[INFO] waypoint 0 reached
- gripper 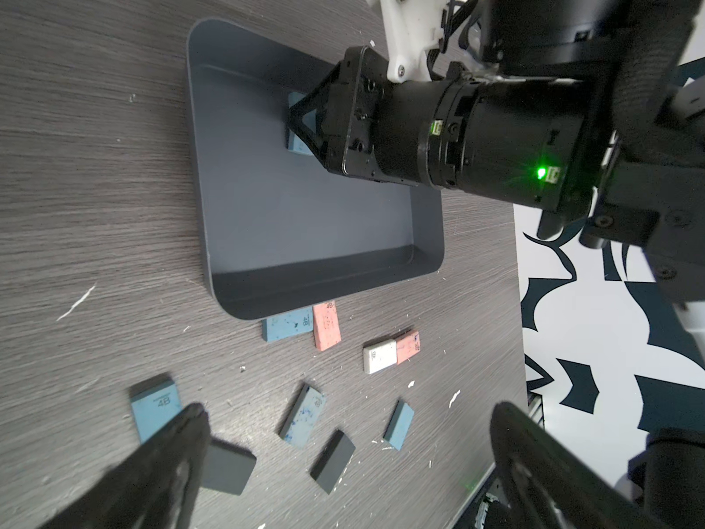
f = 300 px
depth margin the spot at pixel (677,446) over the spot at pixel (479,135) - 10.9 centimetres
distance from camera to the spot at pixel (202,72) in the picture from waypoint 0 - 21.0 centimetres
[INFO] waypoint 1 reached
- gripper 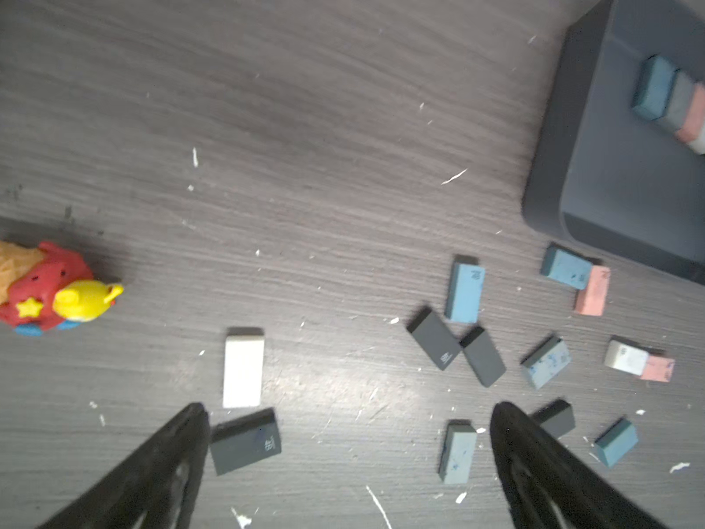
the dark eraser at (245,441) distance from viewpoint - 20.4 centimetres
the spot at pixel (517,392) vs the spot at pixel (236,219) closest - the spot at pixel (236,219)
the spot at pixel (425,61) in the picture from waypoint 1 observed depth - 21.6 centimetres
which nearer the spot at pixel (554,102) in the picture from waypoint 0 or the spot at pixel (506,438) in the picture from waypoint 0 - the spot at pixel (506,438) in the picture from waypoint 0
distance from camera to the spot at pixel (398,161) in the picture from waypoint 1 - 22.0 centimetres
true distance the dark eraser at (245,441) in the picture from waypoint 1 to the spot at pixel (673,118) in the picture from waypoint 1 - 45.0 centimetres
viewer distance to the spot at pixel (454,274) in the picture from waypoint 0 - 45.9 centimetres
